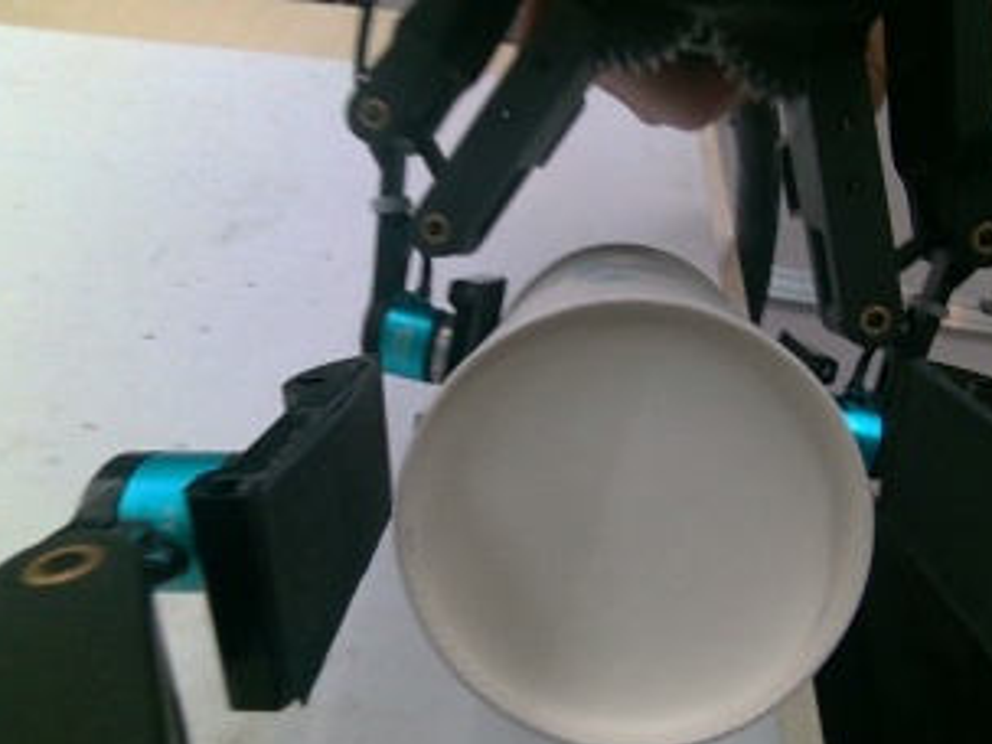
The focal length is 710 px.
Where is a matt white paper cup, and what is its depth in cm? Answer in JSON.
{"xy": [634, 500], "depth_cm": 8.1}
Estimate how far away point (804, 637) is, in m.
0.08
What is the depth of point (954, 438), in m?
0.09
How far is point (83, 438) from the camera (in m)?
0.23
